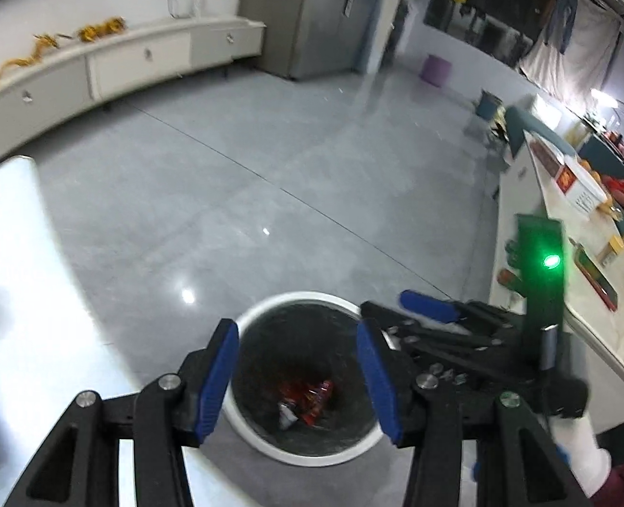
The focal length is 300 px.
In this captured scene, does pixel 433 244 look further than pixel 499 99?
No

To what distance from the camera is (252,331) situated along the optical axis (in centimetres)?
41.2

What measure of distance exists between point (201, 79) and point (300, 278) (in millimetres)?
1535

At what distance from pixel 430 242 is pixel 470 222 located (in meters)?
0.322

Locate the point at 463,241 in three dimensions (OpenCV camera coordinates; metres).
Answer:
(0.583, -0.046, 1.033)

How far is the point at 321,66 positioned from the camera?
1819 mm

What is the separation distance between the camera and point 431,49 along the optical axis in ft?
9.175

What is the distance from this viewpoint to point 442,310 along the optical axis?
22.9 centimetres

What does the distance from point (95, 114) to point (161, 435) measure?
1680 millimetres

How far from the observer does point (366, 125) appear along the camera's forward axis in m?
1.488

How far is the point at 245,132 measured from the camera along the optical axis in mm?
1169

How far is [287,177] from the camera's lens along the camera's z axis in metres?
1.020

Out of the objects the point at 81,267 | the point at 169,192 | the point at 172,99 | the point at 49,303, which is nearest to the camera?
the point at 49,303

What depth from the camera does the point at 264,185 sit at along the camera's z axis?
3.171ft

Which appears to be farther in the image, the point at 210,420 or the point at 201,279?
the point at 201,279

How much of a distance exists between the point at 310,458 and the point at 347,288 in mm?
522

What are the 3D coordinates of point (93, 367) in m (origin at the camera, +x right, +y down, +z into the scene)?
(-0.471, 0.253, 0.480)

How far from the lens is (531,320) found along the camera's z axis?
4.67 inches

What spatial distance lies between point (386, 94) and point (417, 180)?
1.210 m

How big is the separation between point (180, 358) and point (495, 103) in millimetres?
3319

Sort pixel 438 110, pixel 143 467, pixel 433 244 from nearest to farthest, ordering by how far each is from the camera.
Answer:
1. pixel 143 467
2. pixel 433 244
3. pixel 438 110

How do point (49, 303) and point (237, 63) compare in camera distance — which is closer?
point (49, 303)

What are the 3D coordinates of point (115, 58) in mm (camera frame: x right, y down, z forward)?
(-878, -881, 894)
